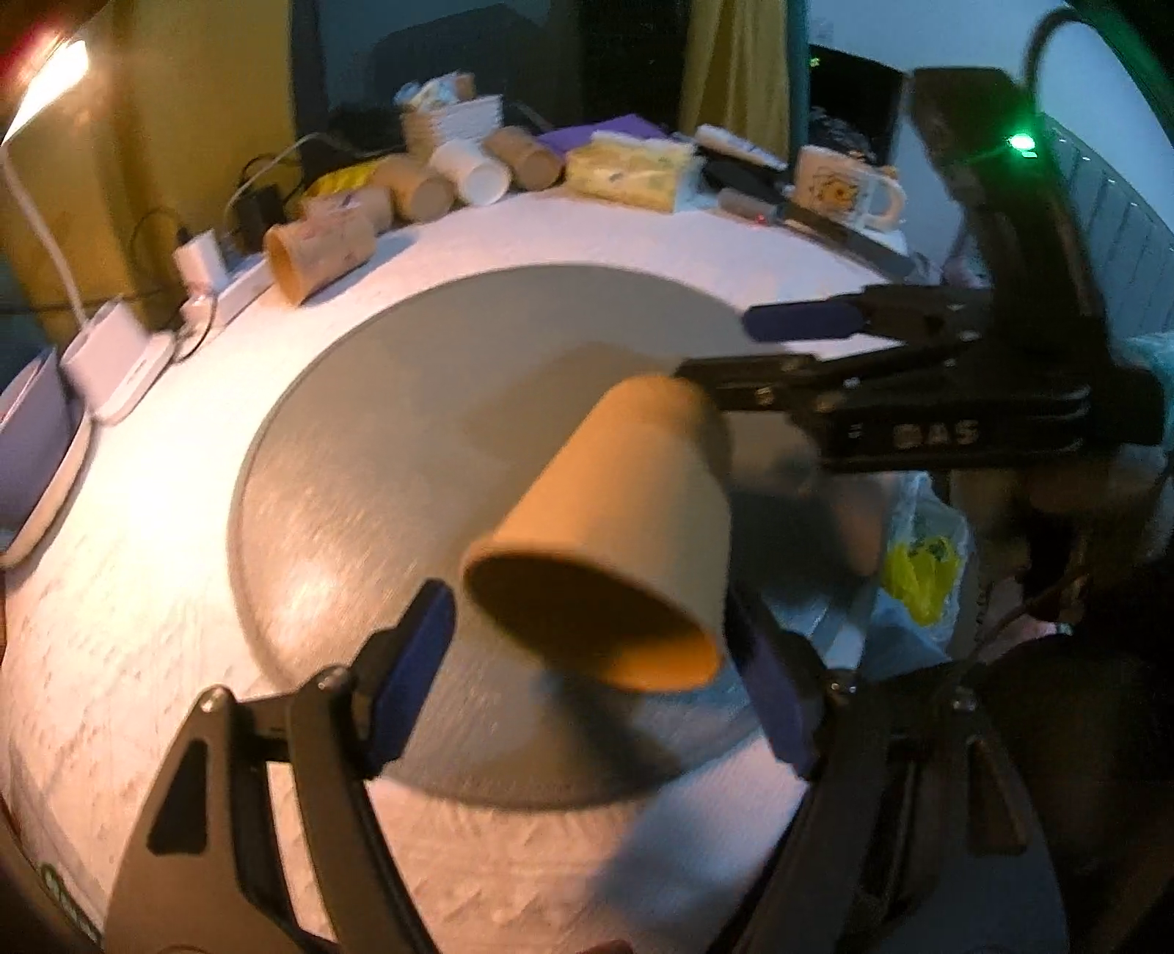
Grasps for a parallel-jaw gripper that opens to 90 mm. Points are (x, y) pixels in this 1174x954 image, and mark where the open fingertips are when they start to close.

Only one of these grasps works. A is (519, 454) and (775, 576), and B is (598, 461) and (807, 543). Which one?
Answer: A

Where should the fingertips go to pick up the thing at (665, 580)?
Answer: [[540, 451], [764, 558]]

